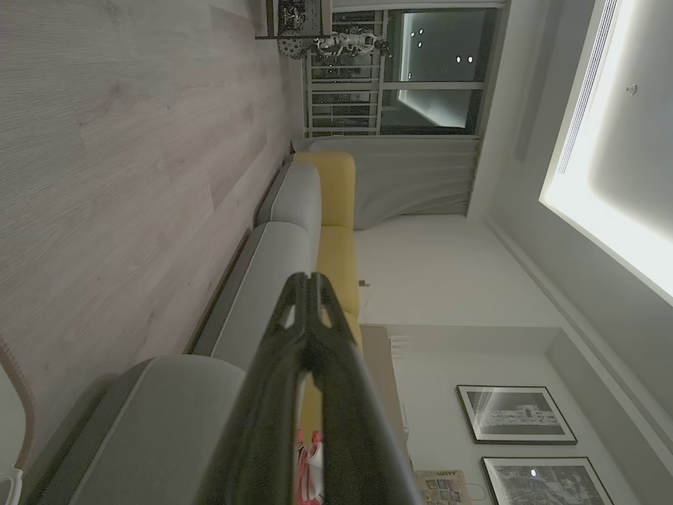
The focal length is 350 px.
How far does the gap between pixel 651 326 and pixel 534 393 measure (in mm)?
902

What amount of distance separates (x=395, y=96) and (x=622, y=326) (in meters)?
3.038

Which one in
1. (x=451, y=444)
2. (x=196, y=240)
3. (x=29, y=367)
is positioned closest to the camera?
(x=29, y=367)

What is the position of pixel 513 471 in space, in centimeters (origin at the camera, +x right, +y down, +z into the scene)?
(104.0, 129.2, 206.5)

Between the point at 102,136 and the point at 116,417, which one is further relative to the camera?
the point at 102,136

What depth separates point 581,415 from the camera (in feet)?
7.822

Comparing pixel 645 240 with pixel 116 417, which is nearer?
pixel 116 417

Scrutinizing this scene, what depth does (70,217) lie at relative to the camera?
614 mm

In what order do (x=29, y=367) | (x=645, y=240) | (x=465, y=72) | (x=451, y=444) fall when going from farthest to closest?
(x=465, y=72) > (x=645, y=240) > (x=451, y=444) > (x=29, y=367)

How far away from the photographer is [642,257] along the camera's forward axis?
2610mm

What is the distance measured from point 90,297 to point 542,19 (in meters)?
4.347

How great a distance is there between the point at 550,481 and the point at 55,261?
262.0 centimetres

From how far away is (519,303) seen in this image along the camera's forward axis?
2.913 m

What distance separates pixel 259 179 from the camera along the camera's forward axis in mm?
2254

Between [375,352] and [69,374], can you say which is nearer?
[69,374]

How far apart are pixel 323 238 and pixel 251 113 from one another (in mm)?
1346

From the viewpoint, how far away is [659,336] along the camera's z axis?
91.76 inches

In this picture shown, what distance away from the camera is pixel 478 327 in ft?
8.745

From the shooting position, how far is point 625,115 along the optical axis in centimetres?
278.1

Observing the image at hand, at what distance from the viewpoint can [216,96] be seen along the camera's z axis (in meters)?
1.394

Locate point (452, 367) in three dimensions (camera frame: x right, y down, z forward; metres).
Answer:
(0.882, 0.881, 2.694)

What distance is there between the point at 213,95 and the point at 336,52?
211.5cm

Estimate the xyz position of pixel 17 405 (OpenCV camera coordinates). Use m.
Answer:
(-0.368, 0.177, 0.364)
